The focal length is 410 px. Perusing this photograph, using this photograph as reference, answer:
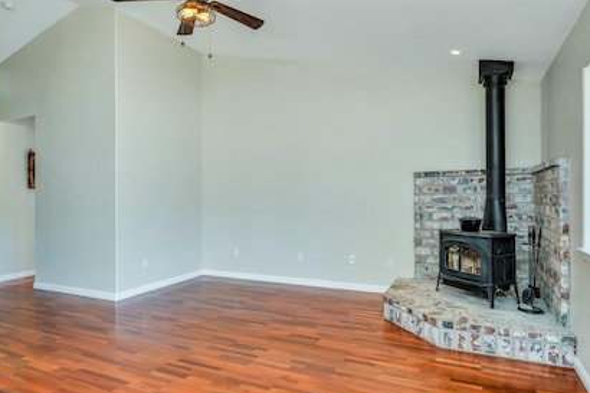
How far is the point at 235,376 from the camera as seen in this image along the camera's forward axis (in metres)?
2.83

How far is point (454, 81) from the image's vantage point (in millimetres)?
4924

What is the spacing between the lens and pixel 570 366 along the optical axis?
2883 mm

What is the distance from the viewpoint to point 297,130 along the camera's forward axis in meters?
5.80

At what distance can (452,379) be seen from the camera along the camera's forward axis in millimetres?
2725

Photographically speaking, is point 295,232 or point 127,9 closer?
point 127,9

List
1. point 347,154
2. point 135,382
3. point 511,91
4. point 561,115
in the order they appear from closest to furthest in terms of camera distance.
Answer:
point 135,382
point 561,115
point 511,91
point 347,154

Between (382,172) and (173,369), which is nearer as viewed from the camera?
(173,369)

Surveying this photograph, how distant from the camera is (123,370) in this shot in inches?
116

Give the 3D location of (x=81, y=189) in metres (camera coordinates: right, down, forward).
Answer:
(-2.67, -0.08, 5.22)

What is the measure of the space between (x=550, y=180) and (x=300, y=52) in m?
3.07

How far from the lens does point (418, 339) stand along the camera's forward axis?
3.53m

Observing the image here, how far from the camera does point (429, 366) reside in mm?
2949

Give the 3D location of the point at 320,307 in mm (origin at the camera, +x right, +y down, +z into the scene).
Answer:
(293, 1271, 4593)

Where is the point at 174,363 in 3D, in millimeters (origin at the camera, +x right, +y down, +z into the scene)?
(-907, 1271, 3076)

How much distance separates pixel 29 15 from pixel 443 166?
544cm

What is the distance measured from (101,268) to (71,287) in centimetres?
64

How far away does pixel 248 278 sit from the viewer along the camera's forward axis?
19.9 feet

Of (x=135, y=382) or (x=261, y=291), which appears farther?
(x=261, y=291)

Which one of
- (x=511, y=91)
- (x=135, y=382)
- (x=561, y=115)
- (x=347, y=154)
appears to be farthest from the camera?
(x=347, y=154)

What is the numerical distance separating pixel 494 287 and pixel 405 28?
2457 mm

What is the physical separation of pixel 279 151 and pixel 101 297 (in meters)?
2.99

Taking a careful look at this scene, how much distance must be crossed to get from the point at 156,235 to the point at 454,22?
14.2ft
